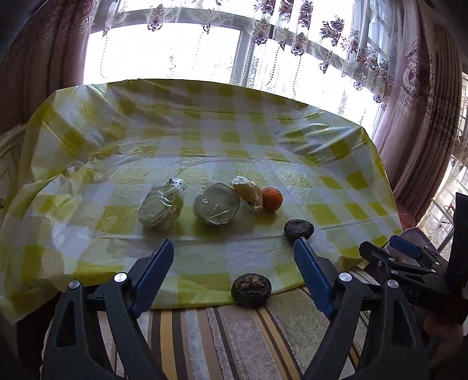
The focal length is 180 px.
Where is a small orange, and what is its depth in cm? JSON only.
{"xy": [272, 195], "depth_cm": 26.8}
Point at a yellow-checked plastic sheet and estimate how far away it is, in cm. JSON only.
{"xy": [98, 145], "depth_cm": 35.5}
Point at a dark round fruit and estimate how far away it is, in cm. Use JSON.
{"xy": [251, 289], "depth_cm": 15.3}
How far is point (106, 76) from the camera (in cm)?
43.9
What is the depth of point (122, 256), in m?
0.169
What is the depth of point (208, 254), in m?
0.202
